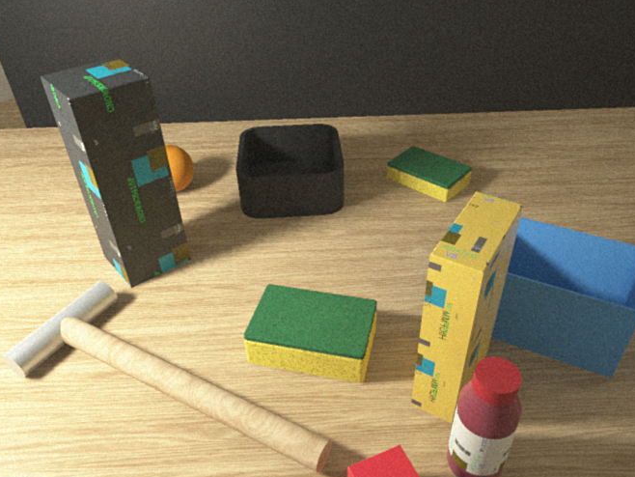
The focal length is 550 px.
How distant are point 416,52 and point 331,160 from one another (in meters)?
0.304

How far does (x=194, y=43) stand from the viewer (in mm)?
924

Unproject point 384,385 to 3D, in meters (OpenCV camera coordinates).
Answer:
(0.059, 0.130, 0.477)

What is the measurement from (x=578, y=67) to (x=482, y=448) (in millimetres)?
820

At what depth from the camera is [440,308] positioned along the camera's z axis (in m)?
0.380

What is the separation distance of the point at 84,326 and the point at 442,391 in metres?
0.328

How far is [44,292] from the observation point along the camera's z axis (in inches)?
23.17

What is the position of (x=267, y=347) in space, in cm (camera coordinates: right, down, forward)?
(-4.4, 9.6, 47.9)

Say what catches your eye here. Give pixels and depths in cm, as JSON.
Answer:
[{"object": "box", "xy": [121, 165], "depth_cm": 51.5}, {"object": "bottle", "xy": [485, 422], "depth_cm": 35.8}, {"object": "hammer", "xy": [163, 378], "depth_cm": 46.3}]

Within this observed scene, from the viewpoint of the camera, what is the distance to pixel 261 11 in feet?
2.935

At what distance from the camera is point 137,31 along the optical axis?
0.910m

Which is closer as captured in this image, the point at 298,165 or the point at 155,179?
the point at 155,179

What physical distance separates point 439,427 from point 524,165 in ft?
1.498

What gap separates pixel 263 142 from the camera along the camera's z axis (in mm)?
768

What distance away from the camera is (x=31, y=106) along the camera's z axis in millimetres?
985

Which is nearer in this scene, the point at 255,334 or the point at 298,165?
the point at 255,334

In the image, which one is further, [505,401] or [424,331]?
[424,331]

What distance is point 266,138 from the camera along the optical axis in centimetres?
76.4
